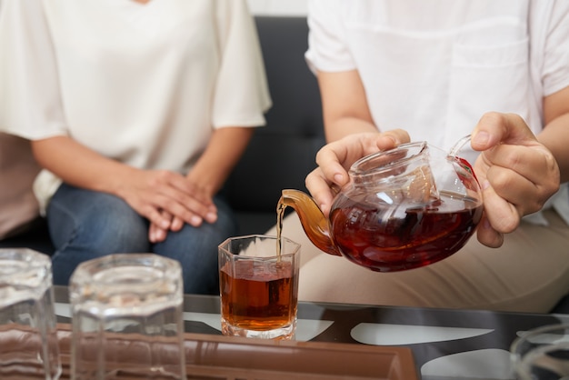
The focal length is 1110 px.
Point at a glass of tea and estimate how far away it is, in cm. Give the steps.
Location: (259, 286)
Opposite edges: (257, 235), (260, 337)
Span in the image = sqrt((260 - 257)^2 + (337 - 235)^2) = 102 px
True span ≈ 9.0 cm
Depth = focal length * true span / span in the image = 1110 * 9.0 / 102 = 97.9 cm
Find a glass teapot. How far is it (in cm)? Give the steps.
Location: (395, 209)
Opposite edges: (279, 216), (479, 191)
Span in the image = sqrt((479 - 279)^2 + (216 - 191)^2) = 202 px
True span ≈ 17.4 cm
Depth = focal length * true span / span in the image = 1110 * 17.4 / 202 = 95.6 cm
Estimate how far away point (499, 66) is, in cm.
135.9
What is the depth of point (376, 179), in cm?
95.9
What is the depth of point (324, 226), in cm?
101.8
